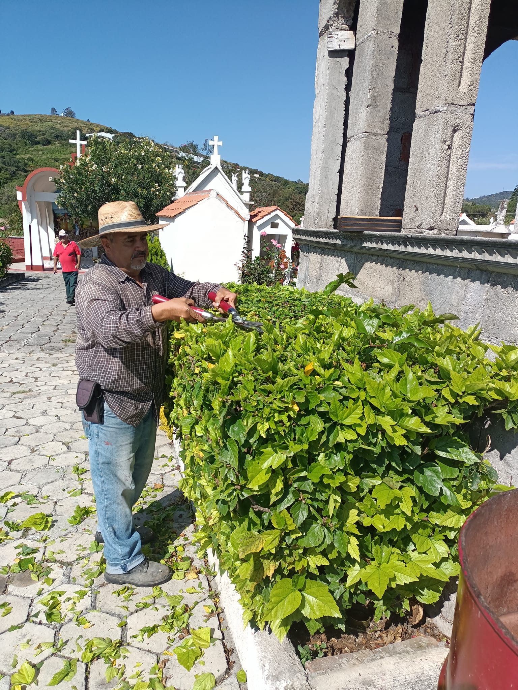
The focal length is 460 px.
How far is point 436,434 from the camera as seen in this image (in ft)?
7.04

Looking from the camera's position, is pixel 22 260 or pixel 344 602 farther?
pixel 22 260

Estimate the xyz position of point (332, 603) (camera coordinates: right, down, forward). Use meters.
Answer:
(0.32, 1.15, 2.02)

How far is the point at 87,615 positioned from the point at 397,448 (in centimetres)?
207

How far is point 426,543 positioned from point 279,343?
124 cm

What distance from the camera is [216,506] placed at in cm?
226

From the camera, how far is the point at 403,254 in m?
3.82

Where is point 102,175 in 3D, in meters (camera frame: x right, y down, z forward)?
(-8.10, -8.80, 23.61)

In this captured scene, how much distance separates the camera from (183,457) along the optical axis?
306 cm

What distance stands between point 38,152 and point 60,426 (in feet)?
240

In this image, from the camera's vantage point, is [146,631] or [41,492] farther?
[41,492]

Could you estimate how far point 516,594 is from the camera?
136cm

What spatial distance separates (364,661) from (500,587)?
1139 millimetres

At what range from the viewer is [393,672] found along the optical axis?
208 centimetres

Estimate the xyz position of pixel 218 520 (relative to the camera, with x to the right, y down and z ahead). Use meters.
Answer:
(-0.21, 0.90, 2.34)

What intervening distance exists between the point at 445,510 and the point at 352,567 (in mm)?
528

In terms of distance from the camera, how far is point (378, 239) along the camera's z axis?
13.5 ft

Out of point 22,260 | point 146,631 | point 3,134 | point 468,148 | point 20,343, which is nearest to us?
point 146,631

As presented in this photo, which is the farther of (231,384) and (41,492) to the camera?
(41,492)

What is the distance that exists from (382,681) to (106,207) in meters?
2.85

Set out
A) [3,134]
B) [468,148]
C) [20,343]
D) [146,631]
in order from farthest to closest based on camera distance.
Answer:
[3,134] > [20,343] > [468,148] > [146,631]

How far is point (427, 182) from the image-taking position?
3674 millimetres

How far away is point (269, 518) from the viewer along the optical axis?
2031 millimetres
